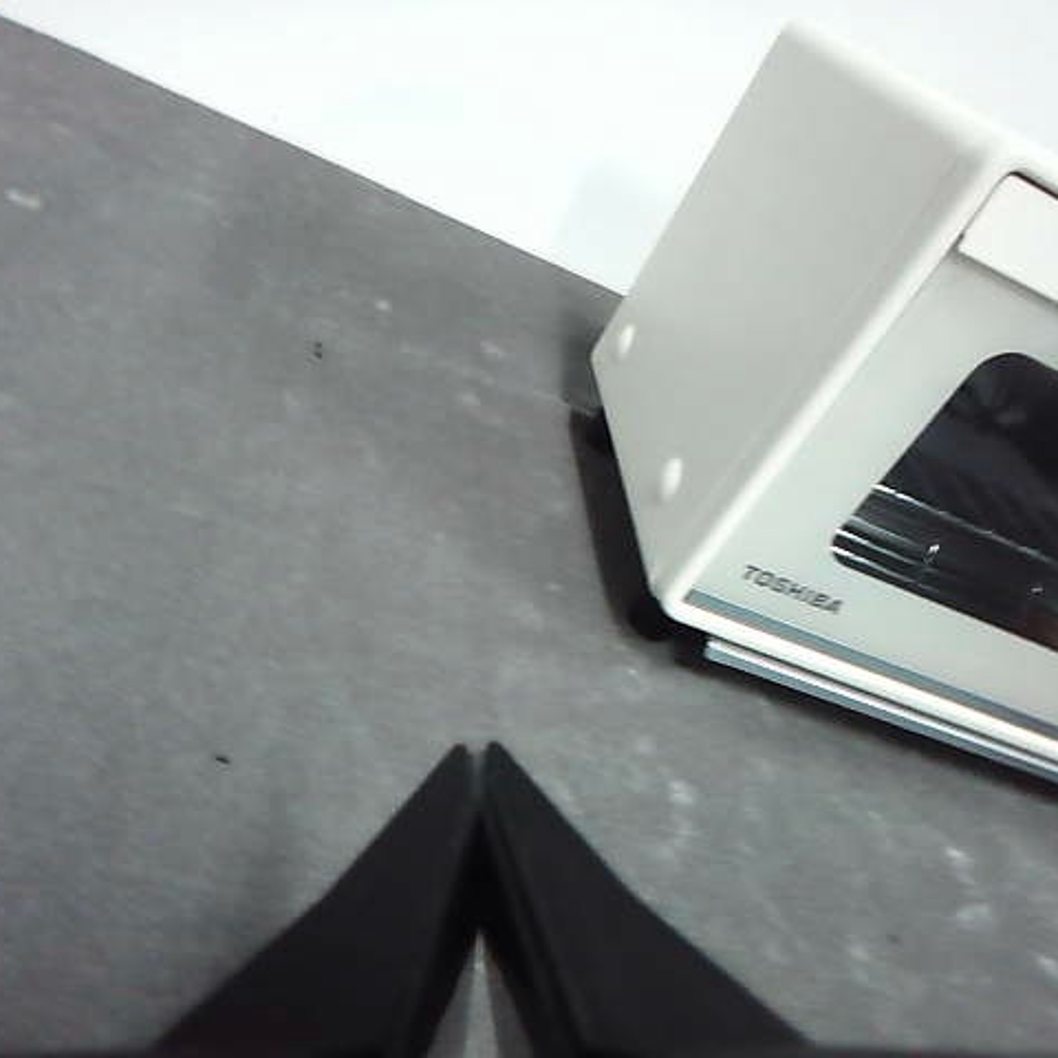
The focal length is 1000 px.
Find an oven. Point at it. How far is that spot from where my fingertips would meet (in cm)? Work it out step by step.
Where the fingertips would meet: at (487, 770), depth ~ 12.3 cm
Oven: at (794, 355), depth ~ 33.0 cm
Forward = object depth - fingertip depth = 33.0 - 12.3 = 20.7 cm
Right of the fingertips ~ 10.2 cm
Down from the fingertips ~ -8.7 cm
Straight-line distance = sqrt(forward**2 + right**2 + down**2) = sqrt(20.7**2 + 10.2**2 + (-8.7)**2) = 24.7 cm
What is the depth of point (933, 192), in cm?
29.0
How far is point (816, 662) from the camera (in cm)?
37.3
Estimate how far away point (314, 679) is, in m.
0.295
